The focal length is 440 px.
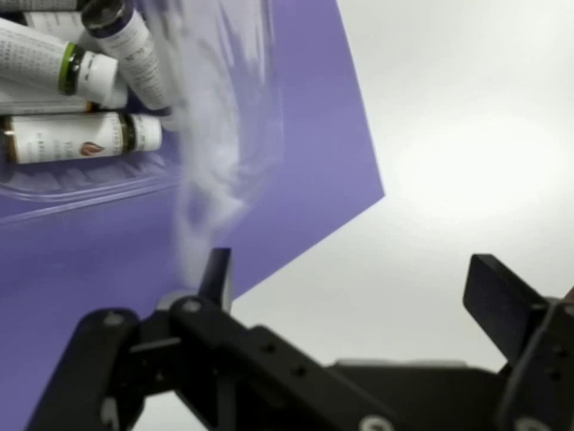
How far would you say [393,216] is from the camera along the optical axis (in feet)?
1.35

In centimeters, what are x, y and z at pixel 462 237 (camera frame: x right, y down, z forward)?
(18.7, 2.4, 47.8)

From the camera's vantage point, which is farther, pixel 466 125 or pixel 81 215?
pixel 466 125

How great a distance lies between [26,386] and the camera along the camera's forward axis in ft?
0.82

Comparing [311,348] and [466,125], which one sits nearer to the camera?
[311,348]

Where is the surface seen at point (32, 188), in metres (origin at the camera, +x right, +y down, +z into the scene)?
(-0.140, -0.015, 0.236)

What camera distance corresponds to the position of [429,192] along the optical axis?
0.43 m

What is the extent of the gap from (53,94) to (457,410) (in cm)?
21.3

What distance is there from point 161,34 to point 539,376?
0.763 ft

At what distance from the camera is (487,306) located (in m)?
0.15

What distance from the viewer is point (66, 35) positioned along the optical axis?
0.685 feet

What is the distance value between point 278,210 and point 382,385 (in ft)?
0.81

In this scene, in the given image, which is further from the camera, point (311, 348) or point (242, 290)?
point (311, 348)

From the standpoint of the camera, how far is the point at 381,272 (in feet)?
1.35

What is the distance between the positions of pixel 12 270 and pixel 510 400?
0.25 metres

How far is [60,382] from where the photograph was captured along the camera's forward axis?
0.279ft

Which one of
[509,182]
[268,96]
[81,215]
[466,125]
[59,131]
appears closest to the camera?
[59,131]

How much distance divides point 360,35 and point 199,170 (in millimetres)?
174

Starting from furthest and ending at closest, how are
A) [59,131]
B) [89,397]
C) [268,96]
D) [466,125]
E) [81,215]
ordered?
1. [466,125]
2. [268,96]
3. [81,215]
4. [59,131]
5. [89,397]

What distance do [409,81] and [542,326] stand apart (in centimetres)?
32.5

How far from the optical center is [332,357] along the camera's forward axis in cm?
39.3

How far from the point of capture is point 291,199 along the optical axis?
0.34m

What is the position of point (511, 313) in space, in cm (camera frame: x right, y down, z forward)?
(6.7, 2.9, 13.4)
